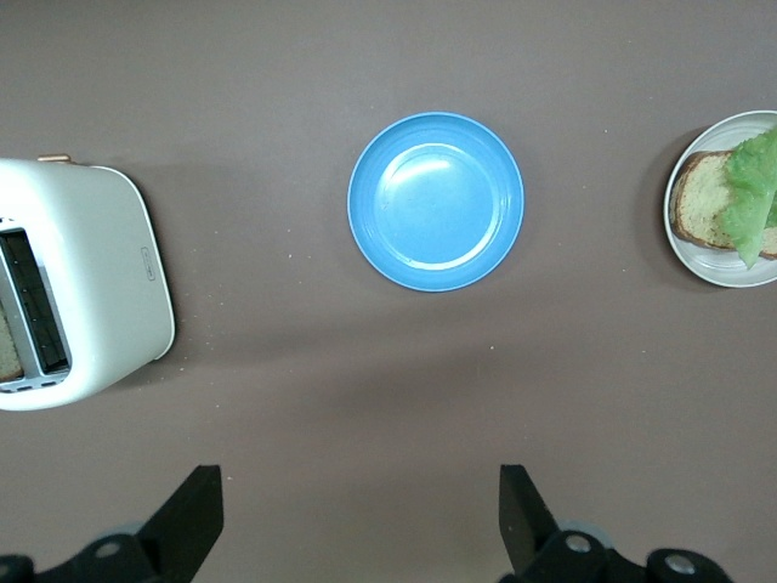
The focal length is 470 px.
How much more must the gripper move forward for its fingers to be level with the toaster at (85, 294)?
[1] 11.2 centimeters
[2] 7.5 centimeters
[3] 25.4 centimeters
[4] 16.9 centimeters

[3] 25.4 centimeters

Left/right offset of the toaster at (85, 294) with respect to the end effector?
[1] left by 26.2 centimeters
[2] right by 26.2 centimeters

[1] left by 26.2 centimeters

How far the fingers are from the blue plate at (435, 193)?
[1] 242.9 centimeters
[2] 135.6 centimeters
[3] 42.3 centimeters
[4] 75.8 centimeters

[3] 42.3 centimeters

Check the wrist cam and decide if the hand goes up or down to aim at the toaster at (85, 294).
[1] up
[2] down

[1] up

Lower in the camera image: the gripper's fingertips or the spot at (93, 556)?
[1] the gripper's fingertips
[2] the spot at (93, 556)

[2] the spot at (93, 556)

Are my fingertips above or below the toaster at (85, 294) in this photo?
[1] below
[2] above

[1] below

